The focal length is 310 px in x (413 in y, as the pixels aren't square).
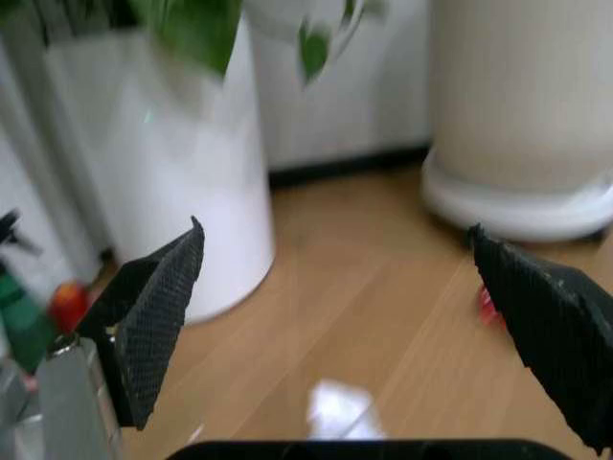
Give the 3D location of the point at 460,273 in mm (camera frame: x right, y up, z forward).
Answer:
(290, -56, 577)

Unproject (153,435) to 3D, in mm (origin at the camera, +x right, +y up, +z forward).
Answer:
(-219, -220, 449)

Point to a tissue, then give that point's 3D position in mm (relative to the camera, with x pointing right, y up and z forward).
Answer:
[340, 407], at (51, -183, 435)

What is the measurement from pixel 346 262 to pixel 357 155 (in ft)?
1.46

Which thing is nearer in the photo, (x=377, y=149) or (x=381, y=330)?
(x=381, y=330)

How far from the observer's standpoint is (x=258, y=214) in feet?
2.02

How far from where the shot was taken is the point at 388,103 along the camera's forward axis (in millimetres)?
984

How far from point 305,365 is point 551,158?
19.94 inches

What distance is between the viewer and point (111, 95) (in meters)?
0.46

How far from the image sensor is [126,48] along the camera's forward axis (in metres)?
0.44

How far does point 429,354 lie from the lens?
0.47 m

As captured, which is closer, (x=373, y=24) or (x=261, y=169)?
(x=261, y=169)

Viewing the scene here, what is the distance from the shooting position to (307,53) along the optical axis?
1.842 ft

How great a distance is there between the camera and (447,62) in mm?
646

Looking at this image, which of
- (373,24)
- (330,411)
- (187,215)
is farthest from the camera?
(373,24)

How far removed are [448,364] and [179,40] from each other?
1.665 feet

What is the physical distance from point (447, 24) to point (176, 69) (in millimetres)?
526

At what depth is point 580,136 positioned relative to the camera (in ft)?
1.68
